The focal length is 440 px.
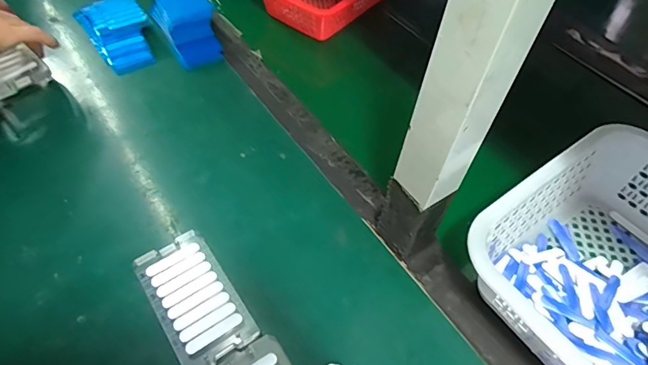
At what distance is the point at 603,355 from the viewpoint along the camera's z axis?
0.39 meters

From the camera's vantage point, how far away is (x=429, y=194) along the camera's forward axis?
0.35m

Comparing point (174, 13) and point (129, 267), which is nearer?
point (129, 267)

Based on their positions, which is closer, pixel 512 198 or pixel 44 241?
pixel 512 198

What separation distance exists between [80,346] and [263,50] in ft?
1.76

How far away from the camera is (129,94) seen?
0.57m

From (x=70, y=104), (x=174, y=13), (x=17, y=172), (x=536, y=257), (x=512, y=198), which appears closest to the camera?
(x=512, y=198)

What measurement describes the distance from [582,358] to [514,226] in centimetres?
12.1

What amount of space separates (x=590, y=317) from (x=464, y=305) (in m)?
0.11

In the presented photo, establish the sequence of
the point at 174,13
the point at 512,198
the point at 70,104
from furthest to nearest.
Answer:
the point at 174,13 → the point at 70,104 → the point at 512,198

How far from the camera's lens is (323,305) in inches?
16.00

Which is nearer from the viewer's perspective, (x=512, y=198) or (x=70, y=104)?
(x=512, y=198)

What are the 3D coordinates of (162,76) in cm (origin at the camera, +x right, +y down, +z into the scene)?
(-21.8, -14.4, 59.3)

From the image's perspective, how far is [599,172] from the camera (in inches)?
18.86

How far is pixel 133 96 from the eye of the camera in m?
0.56

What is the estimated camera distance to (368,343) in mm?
386

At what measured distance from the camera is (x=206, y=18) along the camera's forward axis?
0.62 m

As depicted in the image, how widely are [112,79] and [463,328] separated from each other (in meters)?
0.51

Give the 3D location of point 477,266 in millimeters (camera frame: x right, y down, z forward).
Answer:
(129, 71, 376)

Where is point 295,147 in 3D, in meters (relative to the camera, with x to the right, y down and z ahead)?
(-0.034, -0.041, 0.514)

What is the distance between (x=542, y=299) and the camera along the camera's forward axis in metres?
0.41

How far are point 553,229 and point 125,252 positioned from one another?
43.5 centimetres

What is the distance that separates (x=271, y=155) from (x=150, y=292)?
0.20m
